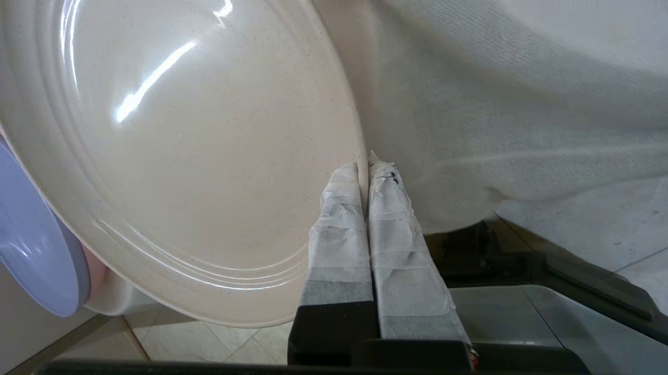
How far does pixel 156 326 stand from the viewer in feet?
4.692

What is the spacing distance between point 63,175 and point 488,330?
0.473m

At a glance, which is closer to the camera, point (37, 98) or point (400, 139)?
point (400, 139)

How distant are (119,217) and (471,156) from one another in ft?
0.668

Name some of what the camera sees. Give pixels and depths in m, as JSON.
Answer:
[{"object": "plate", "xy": [182, 155], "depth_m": 0.184}]

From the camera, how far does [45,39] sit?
16.5cm

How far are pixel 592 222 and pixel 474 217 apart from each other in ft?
1.707

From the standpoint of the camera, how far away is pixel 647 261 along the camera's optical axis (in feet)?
1.744

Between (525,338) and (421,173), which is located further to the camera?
(525,338)

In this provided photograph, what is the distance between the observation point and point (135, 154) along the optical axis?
0.192 meters

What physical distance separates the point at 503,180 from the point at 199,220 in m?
0.166

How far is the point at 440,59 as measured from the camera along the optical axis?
12.5 cm

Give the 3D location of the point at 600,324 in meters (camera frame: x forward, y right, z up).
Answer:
(0.367, 0.292, -0.151)

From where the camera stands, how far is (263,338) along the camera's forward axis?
1110 mm

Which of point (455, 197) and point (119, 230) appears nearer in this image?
point (455, 197)

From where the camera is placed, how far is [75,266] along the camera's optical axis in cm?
27.8

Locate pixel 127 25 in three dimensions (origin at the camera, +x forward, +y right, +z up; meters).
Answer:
(0.157, -0.099, 0.078)

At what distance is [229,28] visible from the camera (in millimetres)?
139
